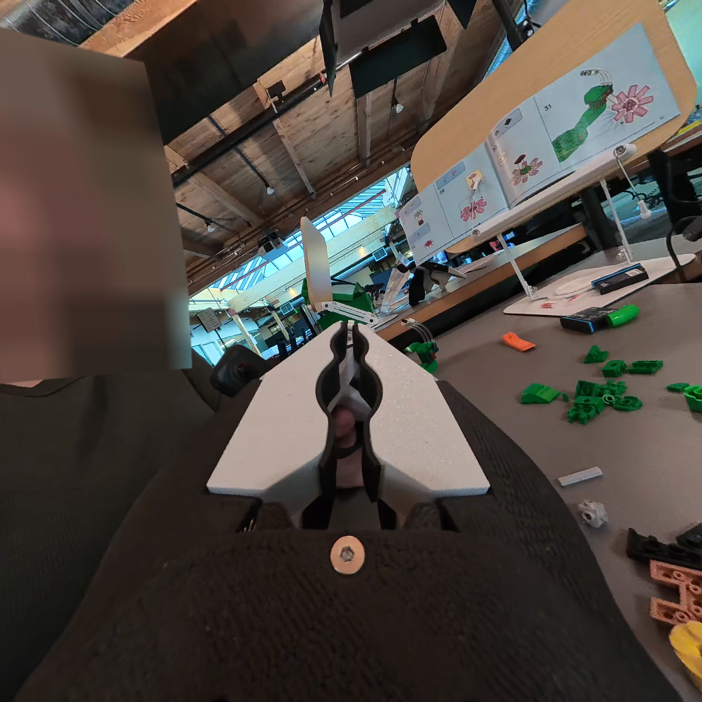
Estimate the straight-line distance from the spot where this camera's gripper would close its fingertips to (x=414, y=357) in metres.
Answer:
0.503

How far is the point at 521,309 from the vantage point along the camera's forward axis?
0.544 m

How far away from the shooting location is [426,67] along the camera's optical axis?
14.645 feet

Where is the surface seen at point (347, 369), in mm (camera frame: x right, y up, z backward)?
(-2, -10, -157)

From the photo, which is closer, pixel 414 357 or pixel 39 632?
pixel 39 632

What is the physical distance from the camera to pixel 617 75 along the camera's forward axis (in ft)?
1.228

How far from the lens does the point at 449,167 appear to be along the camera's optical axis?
0.534m

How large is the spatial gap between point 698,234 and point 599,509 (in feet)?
1.277

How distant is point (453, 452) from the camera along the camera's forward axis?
72mm

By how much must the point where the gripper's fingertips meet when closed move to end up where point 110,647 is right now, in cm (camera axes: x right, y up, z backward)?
(-3.3, -5.5, 11.2)

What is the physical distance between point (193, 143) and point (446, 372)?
439.7 centimetres

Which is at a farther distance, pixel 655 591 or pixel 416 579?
pixel 655 591

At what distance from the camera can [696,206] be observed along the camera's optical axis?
1517 millimetres

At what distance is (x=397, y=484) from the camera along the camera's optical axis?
0.224ft

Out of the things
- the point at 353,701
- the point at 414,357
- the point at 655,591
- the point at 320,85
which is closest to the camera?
the point at 353,701

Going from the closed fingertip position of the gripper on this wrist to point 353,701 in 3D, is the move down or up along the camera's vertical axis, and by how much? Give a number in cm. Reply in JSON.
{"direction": "down", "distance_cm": 5.7}

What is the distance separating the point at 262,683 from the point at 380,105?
6.183 m

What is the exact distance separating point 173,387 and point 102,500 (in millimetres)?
141

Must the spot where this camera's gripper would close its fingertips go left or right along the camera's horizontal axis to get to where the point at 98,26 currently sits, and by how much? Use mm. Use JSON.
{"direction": "left", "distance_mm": 1230}

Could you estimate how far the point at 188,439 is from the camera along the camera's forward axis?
319 millimetres

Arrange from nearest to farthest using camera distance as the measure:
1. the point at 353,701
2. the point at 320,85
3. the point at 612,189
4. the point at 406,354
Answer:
the point at 353,701 < the point at 406,354 < the point at 612,189 < the point at 320,85

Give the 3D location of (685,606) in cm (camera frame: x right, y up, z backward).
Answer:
(12.3, -9.4, -10.8)

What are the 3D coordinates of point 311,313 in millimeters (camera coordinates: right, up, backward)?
(-239, 226, -1791)

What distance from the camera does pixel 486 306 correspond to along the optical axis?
73.3cm

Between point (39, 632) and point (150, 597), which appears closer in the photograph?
point (150, 597)

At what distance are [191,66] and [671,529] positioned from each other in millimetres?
2714

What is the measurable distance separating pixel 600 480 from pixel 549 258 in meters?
0.695
